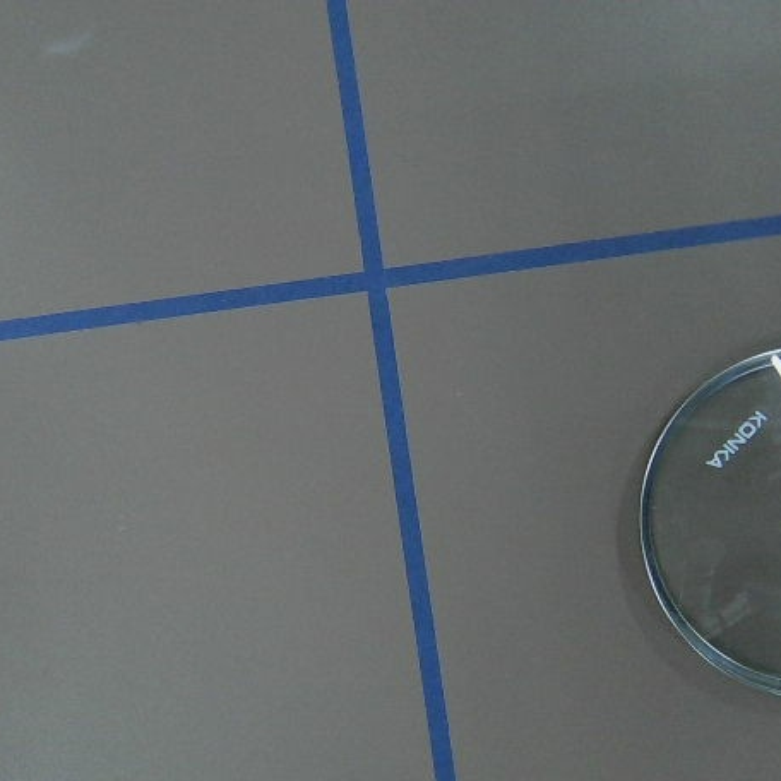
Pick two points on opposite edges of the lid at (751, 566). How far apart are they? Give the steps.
Physical span ≈ 16.3 cm
Opposite edges: (751, 358), (751, 684)
Span in the image = 684 − 358 = 326 px
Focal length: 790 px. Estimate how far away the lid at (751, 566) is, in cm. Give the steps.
Depth = focal length × physical span / span in the image = 790 × 16.3 / 326 = 39.5 cm
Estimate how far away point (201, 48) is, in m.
0.421
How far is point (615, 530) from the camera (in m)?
0.408
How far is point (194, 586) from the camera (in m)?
0.411
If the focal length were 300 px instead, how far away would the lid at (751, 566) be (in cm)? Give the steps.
Depth = focal length × physical span / span in the image = 300 × 16.3 / 326 = 15.0 cm
